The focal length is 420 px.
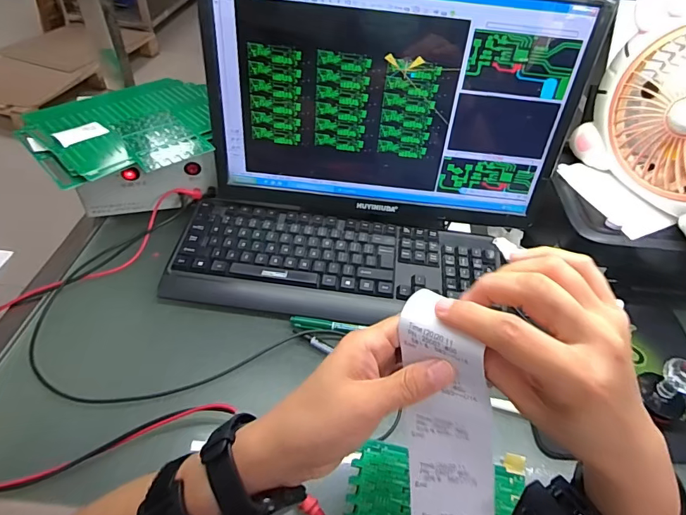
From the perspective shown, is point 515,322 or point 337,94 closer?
point 515,322

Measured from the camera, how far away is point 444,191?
56.4 cm

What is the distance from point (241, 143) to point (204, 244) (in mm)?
142

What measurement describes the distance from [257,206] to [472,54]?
1.161 feet

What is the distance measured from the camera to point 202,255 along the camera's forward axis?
564 mm

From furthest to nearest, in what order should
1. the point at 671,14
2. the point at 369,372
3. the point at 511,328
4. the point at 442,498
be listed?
the point at 671,14
the point at 442,498
the point at 369,372
the point at 511,328

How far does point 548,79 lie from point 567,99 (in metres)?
0.03

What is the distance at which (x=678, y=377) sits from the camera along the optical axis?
44.1cm

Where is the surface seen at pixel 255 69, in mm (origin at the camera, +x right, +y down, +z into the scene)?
(-103, -223, 489)

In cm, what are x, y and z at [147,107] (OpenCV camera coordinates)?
(-27.7, -21.4, 60.0)

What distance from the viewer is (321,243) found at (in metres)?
0.58

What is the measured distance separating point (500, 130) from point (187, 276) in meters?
0.67

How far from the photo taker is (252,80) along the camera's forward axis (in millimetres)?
498

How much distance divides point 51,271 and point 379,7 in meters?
0.53

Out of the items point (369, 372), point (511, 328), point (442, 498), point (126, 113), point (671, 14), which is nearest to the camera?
point (511, 328)

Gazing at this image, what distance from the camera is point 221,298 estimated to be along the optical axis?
53.0cm

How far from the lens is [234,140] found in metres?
0.55

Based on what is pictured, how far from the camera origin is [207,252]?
1.860ft

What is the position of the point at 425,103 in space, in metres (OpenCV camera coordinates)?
(0.099, -0.186, 0.492)

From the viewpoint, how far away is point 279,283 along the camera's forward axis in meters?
0.54

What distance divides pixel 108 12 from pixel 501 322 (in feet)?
2.18

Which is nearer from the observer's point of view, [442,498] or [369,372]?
[369,372]

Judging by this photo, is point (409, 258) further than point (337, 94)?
Yes
